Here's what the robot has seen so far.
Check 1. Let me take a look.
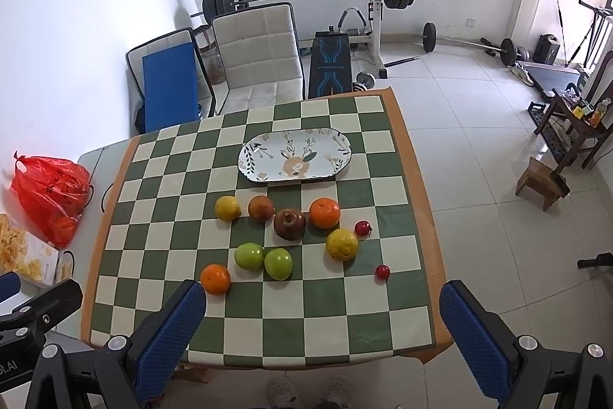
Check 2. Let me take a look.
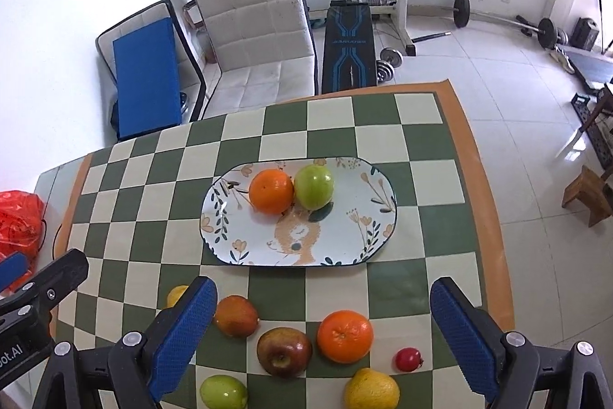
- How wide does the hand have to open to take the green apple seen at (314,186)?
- 5.3 cm
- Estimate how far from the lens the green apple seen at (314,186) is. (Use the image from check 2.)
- 34.6 cm
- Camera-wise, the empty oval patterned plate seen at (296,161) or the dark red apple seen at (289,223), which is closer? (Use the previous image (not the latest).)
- the dark red apple
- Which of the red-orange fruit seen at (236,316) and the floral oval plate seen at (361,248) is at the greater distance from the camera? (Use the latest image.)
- the floral oval plate
